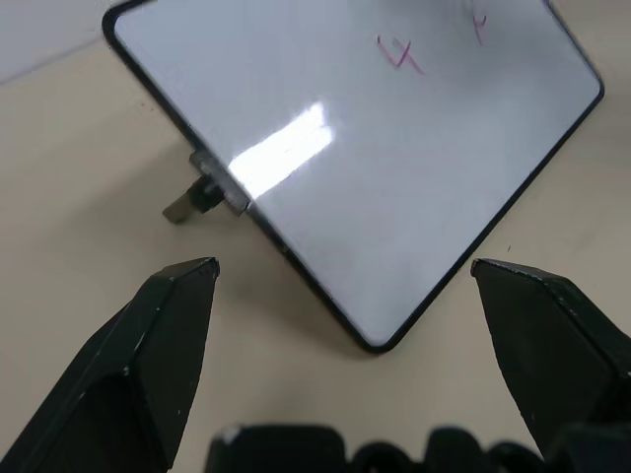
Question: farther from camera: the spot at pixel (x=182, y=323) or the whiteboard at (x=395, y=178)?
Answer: the whiteboard at (x=395, y=178)

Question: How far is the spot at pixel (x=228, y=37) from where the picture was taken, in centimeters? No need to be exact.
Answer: 18 cm

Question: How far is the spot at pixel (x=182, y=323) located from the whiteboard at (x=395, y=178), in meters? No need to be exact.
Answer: 0.15 m

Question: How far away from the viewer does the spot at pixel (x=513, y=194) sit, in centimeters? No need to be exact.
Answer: 24 cm

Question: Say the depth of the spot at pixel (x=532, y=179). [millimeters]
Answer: 247 mm

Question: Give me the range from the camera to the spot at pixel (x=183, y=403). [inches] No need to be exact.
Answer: 3 in

